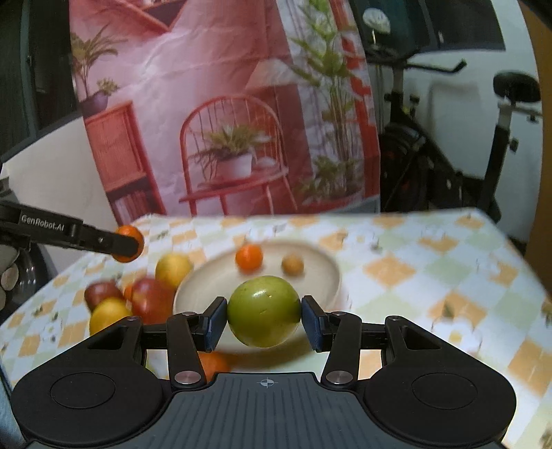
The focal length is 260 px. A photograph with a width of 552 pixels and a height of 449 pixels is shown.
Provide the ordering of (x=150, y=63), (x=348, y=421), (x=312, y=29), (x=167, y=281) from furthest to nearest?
(x=312, y=29) > (x=150, y=63) > (x=167, y=281) > (x=348, y=421)

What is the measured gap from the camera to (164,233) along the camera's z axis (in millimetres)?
575

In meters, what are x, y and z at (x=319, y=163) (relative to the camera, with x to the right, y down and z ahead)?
(0.246, -0.345, 1.090)

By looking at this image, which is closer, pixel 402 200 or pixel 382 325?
pixel 382 325

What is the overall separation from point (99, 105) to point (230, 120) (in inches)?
20.46

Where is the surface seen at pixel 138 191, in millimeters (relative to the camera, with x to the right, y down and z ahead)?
(-478, -192, 892)

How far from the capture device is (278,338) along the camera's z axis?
0.130 m

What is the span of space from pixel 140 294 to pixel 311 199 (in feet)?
3.222

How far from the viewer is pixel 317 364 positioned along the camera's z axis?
20.6 cm

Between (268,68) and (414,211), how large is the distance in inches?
38.30

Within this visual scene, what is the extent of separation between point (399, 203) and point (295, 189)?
1.981 feet

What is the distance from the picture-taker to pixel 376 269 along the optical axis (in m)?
0.305

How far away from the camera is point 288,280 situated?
32.1 centimetres

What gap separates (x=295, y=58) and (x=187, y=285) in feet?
3.294

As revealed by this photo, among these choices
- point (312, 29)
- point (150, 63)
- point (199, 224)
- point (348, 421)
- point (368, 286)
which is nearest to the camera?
point (348, 421)

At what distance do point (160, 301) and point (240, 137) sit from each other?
82.0cm

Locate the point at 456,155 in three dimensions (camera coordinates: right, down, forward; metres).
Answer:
(1.010, -0.447, 1.015)

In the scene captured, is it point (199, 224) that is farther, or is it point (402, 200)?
point (402, 200)

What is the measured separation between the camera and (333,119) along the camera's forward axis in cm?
102.5

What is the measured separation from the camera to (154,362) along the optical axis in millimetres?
239

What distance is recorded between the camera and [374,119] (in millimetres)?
1071

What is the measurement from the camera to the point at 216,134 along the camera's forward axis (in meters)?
0.910

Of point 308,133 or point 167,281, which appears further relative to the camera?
point 308,133
